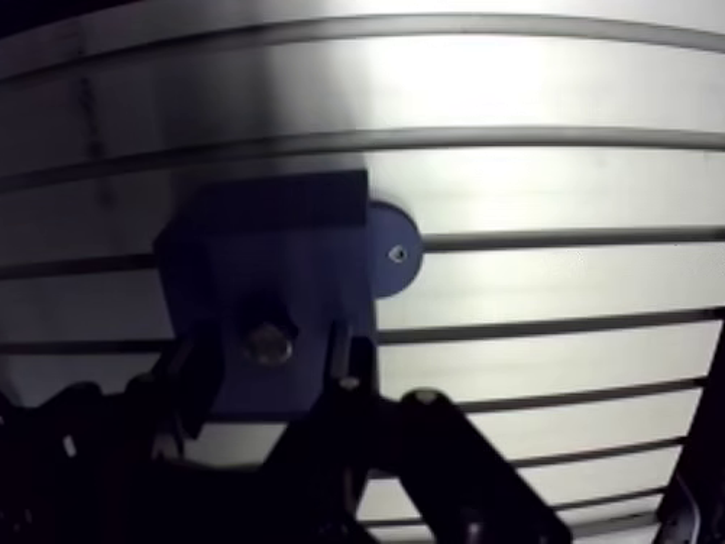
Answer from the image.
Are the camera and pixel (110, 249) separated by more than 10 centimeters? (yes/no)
yes
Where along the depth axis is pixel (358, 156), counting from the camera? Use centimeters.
23.9 centimeters
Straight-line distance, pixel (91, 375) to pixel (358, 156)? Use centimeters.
20.0 centimeters
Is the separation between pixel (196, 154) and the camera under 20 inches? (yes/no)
yes
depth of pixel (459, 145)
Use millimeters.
238 millimeters
